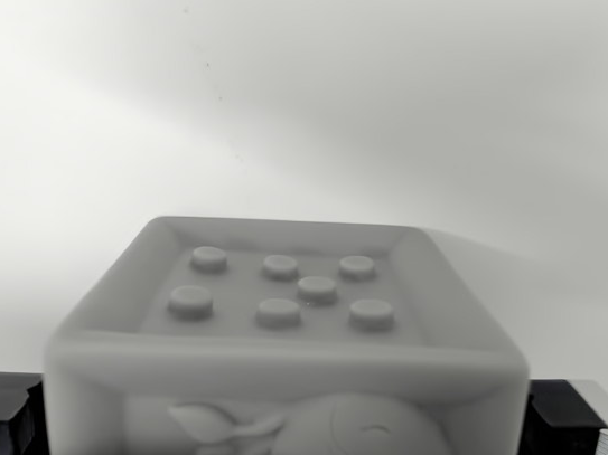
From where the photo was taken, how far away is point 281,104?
0.345ft

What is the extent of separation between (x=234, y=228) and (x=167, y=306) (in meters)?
0.031

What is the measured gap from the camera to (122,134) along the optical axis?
106 millimetres

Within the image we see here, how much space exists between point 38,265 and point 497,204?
0.299 feet

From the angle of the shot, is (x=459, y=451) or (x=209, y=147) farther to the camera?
(x=209, y=147)

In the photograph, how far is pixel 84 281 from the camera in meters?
0.114

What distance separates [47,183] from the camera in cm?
10.9

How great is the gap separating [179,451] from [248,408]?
0.010 meters

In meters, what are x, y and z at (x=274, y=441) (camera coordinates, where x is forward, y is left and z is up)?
(0.069, 0.004, -0.026)

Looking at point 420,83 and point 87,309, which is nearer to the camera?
point 87,309

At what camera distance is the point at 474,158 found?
10.8 cm

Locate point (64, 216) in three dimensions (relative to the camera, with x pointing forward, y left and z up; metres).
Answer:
(0.110, 0.047, 0.002)

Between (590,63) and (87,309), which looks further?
(590,63)

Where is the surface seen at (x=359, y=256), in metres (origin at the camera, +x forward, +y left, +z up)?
(0.097, -0.010, -0.005)

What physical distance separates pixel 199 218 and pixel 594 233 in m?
0.076

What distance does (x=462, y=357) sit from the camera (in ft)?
0.221

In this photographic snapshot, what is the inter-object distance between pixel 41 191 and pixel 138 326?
52 millimetres

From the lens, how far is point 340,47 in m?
0.103

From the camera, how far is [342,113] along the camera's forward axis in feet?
0.346

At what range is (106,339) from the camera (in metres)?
0.067
